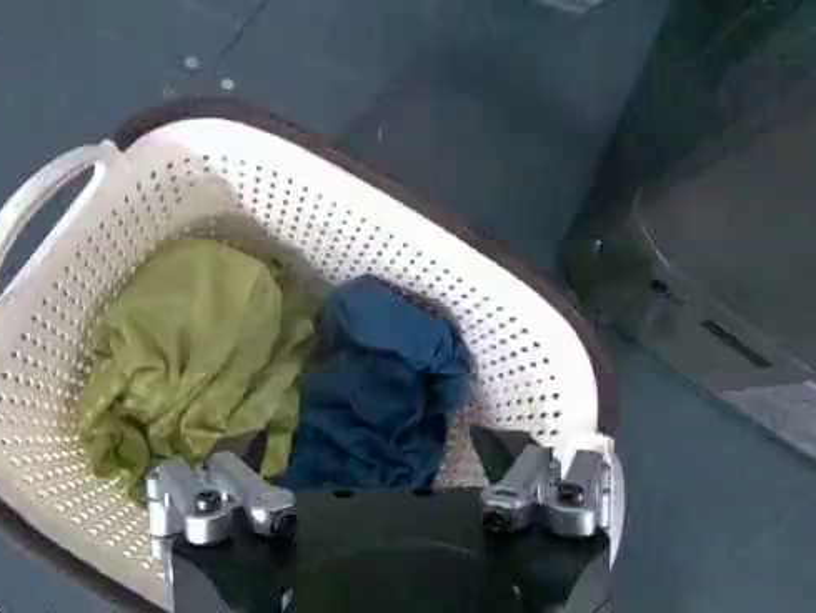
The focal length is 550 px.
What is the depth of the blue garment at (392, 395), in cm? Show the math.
Physical size ≈ 12.7 cm
Edge pixels: (305, 376), (454, 409)
Apparent size = √((454 - 305)² + (409 - 376)²) = 153 px
Distance = focal length · physical size / apparent size = 550 · 12.7 / 153 = 45.7 cm
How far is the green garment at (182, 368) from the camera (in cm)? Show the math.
Physical size ≈ 15.0 cm
Edge pixels: (95, 354), (296, 387)
Apparent size = √((296 - 95)² + (387 - 354)²) = 204 px
Distance = focal length · physical size / apparent size = 550 · 15.0 / 204 = 40.4 cm
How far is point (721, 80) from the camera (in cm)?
69.5
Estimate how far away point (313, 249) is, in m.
0.435
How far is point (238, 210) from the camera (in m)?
0.419
